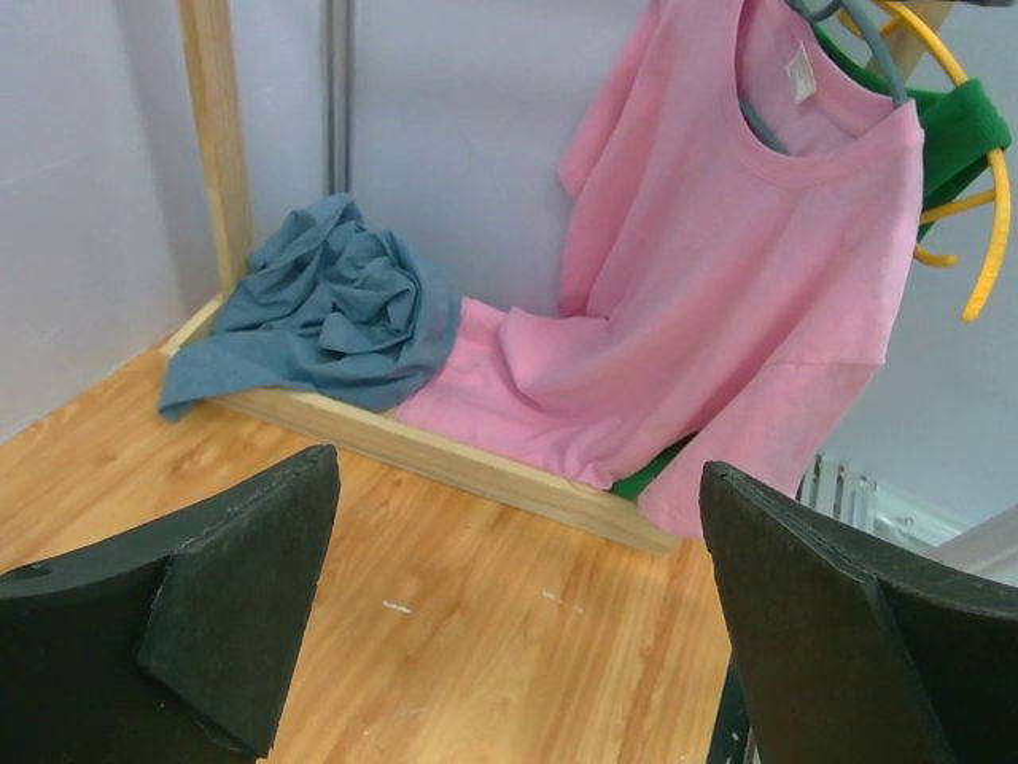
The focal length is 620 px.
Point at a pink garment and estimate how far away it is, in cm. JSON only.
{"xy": [734, 269], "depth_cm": 45.8}
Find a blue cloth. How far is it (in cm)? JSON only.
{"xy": [338, 314], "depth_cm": 68.1}
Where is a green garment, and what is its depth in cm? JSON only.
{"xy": [963, 126], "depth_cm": 34.1}
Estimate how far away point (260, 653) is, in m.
0.106
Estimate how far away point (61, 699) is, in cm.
6.3
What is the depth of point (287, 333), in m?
0.676
